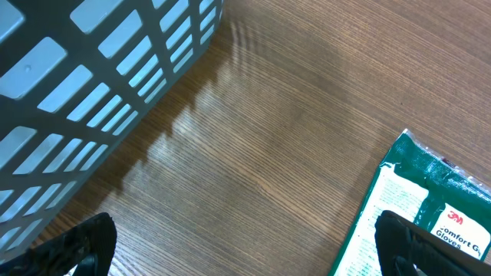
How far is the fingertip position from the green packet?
246 millimetres

